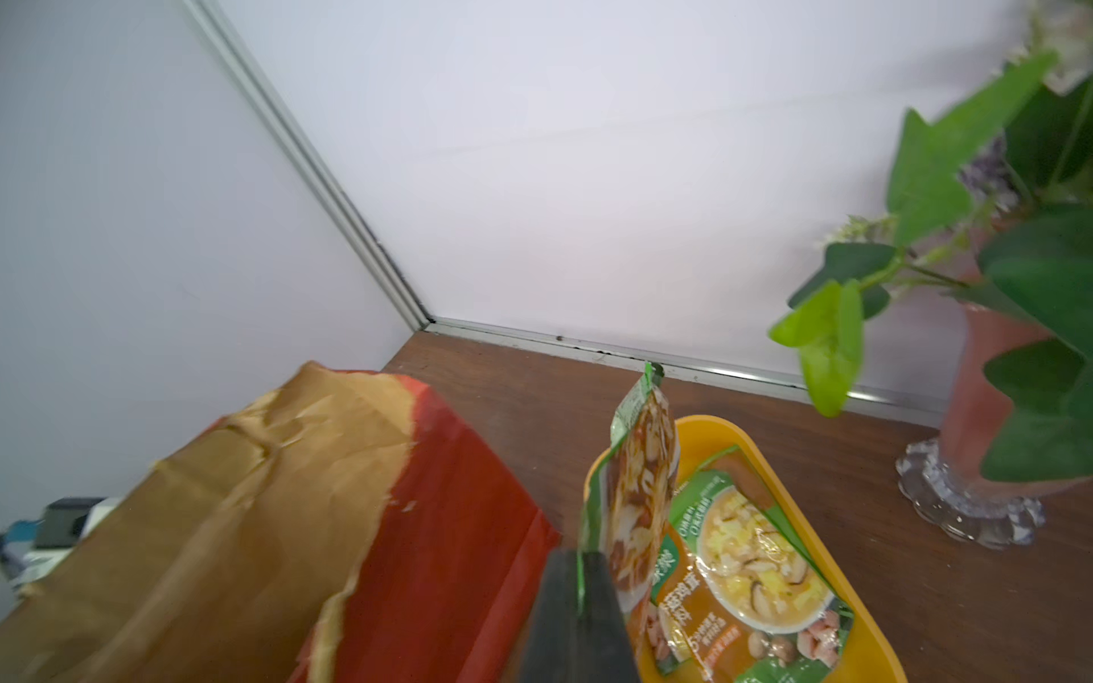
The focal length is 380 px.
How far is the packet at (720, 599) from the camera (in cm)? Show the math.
True size ≈ 13.3 cm
Edge pixels: (651, 647), (802, 544)
Size in the image = √((802 − 651)² + (647 − 544)²) = 183 px
Distance from the camera = focal length × true size ÷ size in the image = 380 × 13.3 ÷ 183 = 27.6 cm
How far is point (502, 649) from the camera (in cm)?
32.8
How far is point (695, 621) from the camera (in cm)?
28.0
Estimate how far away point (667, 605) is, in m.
0.293
